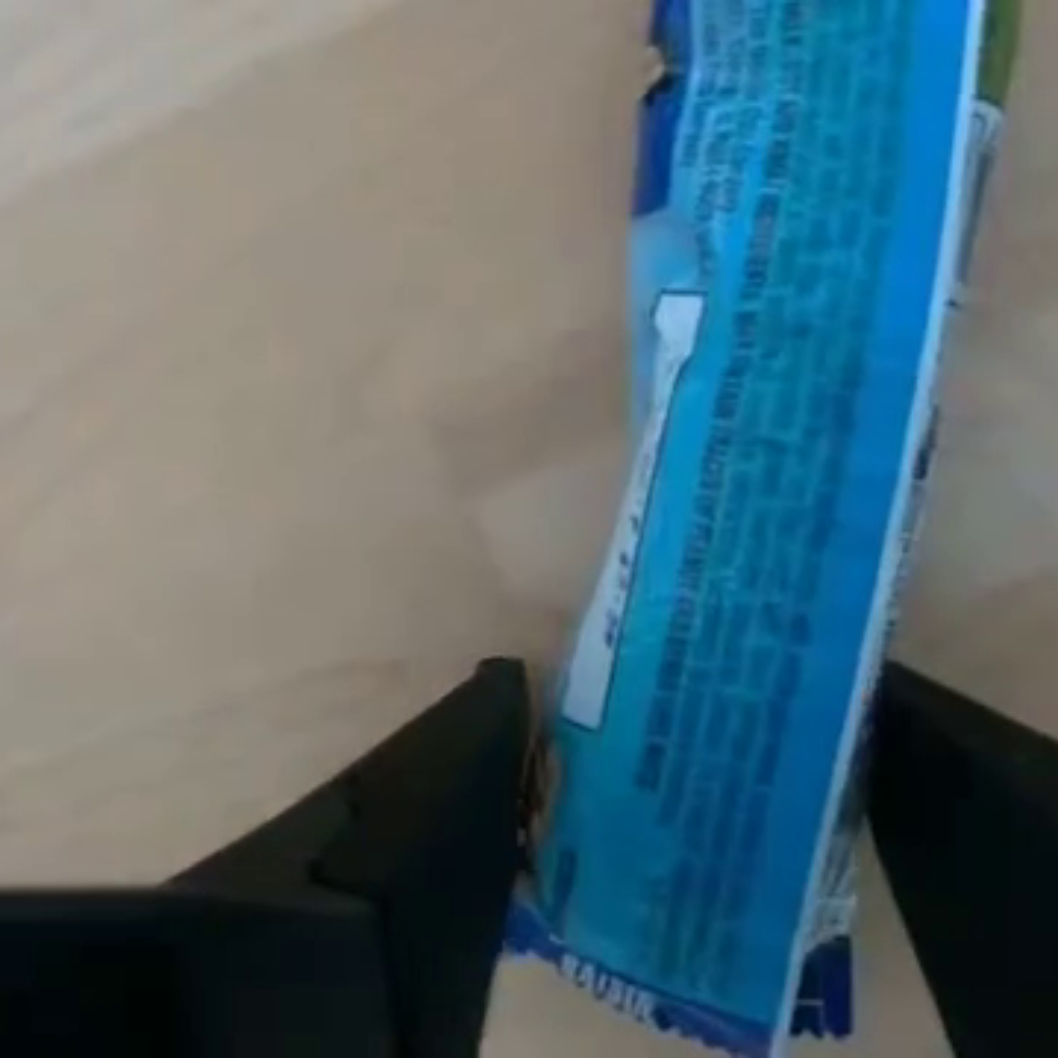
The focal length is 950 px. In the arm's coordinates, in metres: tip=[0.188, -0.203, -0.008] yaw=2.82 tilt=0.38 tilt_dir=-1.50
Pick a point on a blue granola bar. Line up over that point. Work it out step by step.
Blue granola bar: pixel (789, 442)
Going straight down, the gripper lands at: (686, 696)
Gap right in the image ≈ 0.011 m
Gap up in the image ≈ 0.027 m
Image right, in the arm's axes = (cos(yaw), sin(yaw)) = (cos(2.82), sin(2.82)) = (-0.949, 0.316)
Image up, in the arm's axes = (-sin(yaw), cos(yaw)) = (-0.316, -0.949)
Move = gap right × image right + gap up × image up = 0.011 × (-0.949, 0.316) + 0.027 × (-0.316, -0.949) = (-0.019, -0.022) m
Goal = tip + move = (0.188, -0.203) + (-0.019, -0.022) = (0.169, -0.225) m
Distance to move = √((-0.019)² + (-0.022)²) = 0.029 m
Lined up to begin with (within 0.02 m)? 0.029 ≥ 0.02, so no
